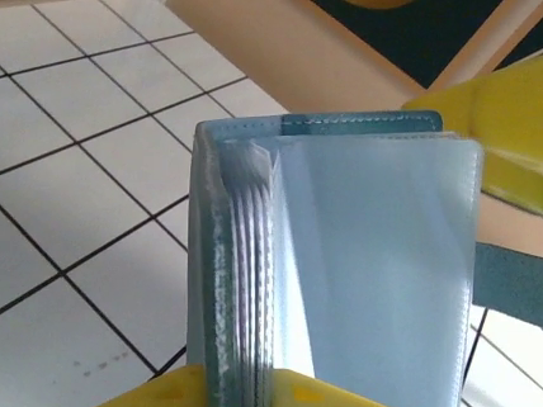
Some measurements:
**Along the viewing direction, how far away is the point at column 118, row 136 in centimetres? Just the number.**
47.1

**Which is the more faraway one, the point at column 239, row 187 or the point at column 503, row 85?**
point at column 503, row 85

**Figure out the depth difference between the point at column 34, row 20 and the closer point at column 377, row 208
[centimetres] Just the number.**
39.8

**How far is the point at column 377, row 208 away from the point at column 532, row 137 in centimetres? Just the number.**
3.7

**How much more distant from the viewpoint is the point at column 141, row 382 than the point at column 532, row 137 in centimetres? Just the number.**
20.8

